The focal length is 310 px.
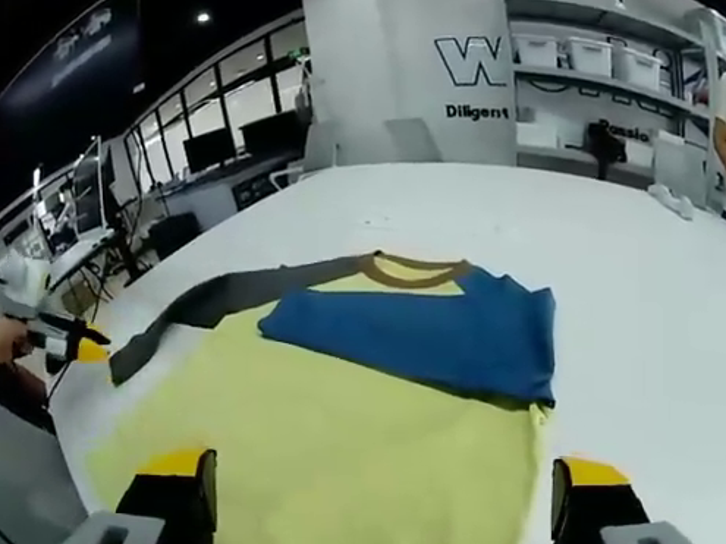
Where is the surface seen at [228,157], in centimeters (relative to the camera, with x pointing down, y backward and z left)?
(-119.0, -277.0, 134.9)

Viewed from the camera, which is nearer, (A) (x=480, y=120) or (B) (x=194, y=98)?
(A) (x=480, y=120)

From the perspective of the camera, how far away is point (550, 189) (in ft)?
2.140

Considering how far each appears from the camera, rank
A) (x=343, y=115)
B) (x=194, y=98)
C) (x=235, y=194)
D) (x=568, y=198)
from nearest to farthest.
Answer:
(x=568, y=198) → (x=235, y=194) → (x=343, y=115) → (x=194, y=98)

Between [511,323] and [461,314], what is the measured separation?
0.165 ft

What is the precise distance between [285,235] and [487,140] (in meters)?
2.293

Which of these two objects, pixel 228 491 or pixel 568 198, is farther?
pixel 568 198

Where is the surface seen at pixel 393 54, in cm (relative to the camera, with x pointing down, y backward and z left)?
(-181.6, -209.4, -22.1)

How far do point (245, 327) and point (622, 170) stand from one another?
2154 mm

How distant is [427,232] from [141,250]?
4.293m

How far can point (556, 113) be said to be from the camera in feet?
6.099

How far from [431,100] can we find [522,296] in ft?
8.344

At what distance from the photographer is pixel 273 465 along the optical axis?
0.598 feet

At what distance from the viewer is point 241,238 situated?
0.634 m

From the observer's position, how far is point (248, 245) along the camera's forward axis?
581 mm

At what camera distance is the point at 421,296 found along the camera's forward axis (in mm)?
327

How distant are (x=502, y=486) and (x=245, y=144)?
409.8cm

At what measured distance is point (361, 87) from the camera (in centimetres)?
226.3

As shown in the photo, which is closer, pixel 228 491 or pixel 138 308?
pixel 228 491

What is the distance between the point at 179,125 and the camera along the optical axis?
4.067 m

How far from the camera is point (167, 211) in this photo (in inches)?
97.29

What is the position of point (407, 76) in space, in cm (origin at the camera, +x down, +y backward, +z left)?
(-168.8, -225.3, -34.4)

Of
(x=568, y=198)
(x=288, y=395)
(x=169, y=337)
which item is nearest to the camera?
(x=288, y=395)
